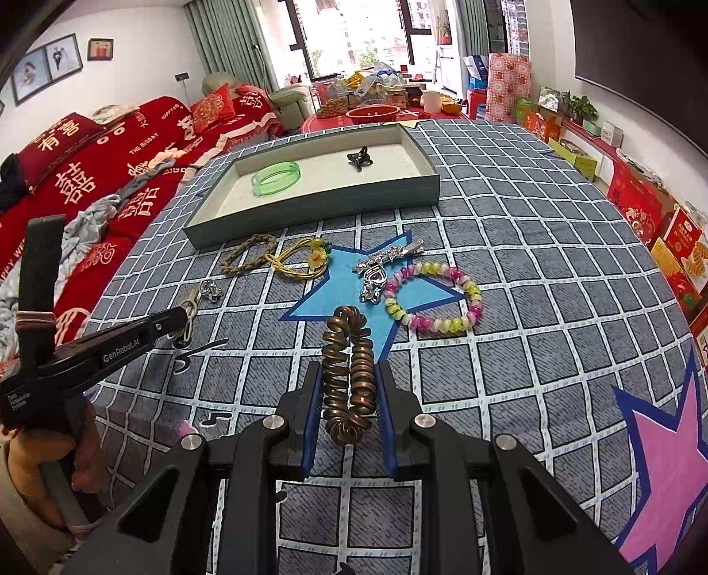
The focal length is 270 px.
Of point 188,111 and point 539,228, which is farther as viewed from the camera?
point 188,111

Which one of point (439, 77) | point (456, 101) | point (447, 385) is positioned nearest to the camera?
point (447, 385)

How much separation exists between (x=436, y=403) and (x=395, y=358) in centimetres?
4.0

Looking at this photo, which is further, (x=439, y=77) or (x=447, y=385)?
(x=439, y=77)

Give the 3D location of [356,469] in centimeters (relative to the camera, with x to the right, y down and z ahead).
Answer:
(0.5, 9.1, 12.9)

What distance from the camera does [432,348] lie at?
16.7 centimetres

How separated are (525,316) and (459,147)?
12.70 inches

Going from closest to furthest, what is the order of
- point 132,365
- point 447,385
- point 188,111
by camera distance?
1. point 447,385
2. point 132,365
3. point 188,111

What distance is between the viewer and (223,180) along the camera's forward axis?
1.202ft

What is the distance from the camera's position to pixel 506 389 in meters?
0.14

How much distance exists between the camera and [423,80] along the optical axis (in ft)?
3.62

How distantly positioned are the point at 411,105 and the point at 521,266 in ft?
3.85

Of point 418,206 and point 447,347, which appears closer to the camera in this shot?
point 447,347

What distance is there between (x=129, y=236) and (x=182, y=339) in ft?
2.96

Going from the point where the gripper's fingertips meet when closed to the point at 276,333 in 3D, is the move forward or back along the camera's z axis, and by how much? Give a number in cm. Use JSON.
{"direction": "forward", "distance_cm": 6.8}

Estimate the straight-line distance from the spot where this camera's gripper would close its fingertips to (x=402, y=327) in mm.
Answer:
66

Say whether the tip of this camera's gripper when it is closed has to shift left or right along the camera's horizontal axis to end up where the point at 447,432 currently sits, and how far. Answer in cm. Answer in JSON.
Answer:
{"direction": "right", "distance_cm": 2.7}

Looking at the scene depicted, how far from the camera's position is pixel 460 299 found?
7.35 inches

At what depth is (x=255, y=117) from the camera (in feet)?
5.51

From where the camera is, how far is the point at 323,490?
12.3 cm

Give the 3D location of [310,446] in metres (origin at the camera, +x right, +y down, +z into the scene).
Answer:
(-0.010, 0.041, 0.069)

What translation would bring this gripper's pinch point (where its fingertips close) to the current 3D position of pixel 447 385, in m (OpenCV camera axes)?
(0.059, 0.013, 0.021)

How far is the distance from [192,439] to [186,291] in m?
0.23

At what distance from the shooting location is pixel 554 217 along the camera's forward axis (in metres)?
0.22

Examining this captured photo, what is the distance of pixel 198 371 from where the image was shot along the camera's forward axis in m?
0.19

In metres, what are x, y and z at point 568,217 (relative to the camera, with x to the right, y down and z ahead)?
(0.250, -0.096, 0.220)

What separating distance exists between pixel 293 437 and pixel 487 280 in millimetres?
183
